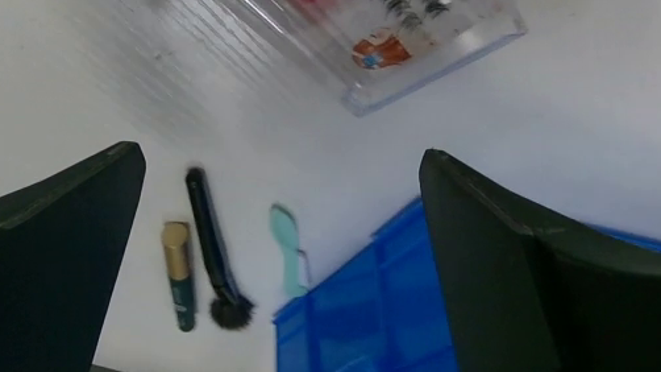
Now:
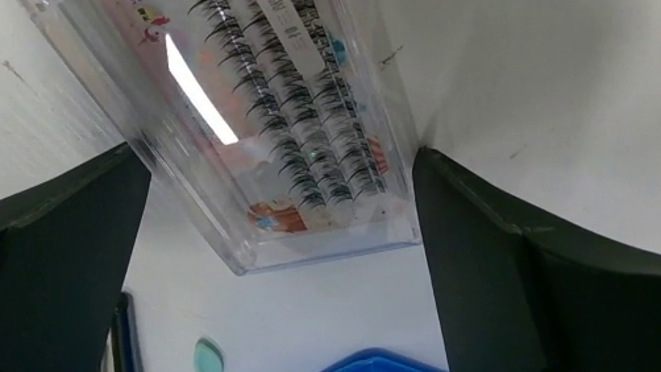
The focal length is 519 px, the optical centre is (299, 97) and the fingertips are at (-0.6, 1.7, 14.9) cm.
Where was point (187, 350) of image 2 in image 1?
[262, 216]
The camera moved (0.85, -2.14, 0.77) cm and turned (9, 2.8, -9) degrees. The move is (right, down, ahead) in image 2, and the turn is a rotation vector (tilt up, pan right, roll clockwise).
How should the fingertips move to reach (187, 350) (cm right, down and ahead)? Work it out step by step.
Same point in image 1: (262, 216)
Lens distortion: small
Without the rotation = (262, 216) rotated by (-9, -2.8, 9) degrees = (208, 297)
Disparity in y = 297 - 350 = -53 px
Pixels from centre = 297 - 97 = 200 px
Depth = (focal length * move down - pixels from centre * move ahead) / disparity = (519 * (-2.14) - 200 * 0.77) / (-53) = (-1110.66 - 154) / (-53) = -1264.66 / (-53) = 23.9 cm
Right of the camera = (x - centre x) * depth / focal length = (187 - 299) * 23.9 / 519 = -5.2 cm
Down from the camera = (y - centre y) * depth / focal length = (350 - 97) * 23.9 / 519 = 11.7 cm
From the fingertips = (right, down, depth) - fingertips = (-5.2, 11.7, 23.9) - (-0.6, 1.7, 14.9) = (-4.6, 10.0, 9.0) cm
Between the fingers? no
